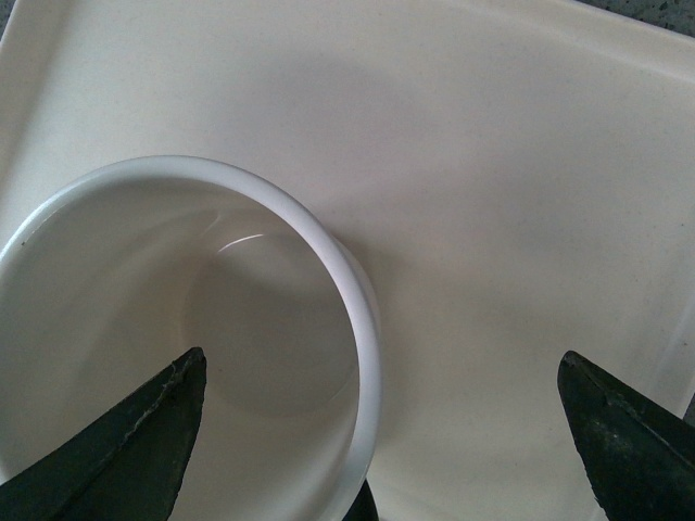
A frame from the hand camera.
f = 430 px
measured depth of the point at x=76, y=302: 5 inches
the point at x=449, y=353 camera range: 7 inches
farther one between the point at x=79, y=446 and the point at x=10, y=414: the point at x=10, y=414
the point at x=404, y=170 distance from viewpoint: 7 inches
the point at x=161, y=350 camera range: 6 inches
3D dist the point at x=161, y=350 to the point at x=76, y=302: 2 inches
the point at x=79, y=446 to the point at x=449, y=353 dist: 5 inches
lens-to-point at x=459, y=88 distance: 7 inches
